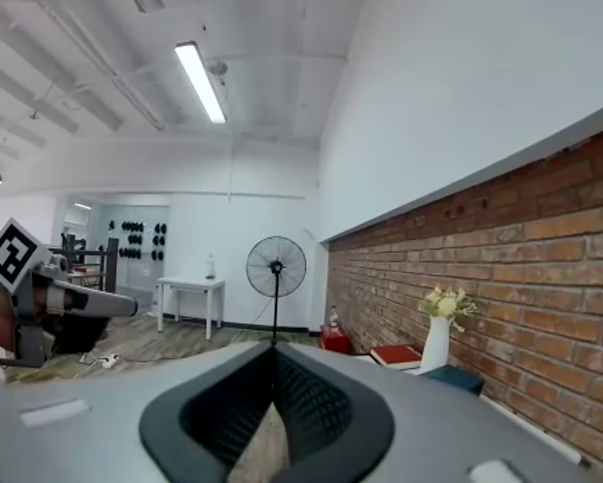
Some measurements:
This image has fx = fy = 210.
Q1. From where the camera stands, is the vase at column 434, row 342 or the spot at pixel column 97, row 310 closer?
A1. The spot at pixel column 97, row 310

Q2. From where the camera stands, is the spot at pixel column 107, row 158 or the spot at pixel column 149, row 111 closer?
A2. The spot at pixel column 149, row 111

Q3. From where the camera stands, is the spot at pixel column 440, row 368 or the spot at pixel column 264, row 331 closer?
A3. The spot at pixel column 440, row 368

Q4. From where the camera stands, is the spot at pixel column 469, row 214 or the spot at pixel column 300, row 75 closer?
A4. The spot at pixel column 469, row 214

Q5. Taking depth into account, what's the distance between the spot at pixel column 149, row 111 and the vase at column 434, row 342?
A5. 14.2 ft

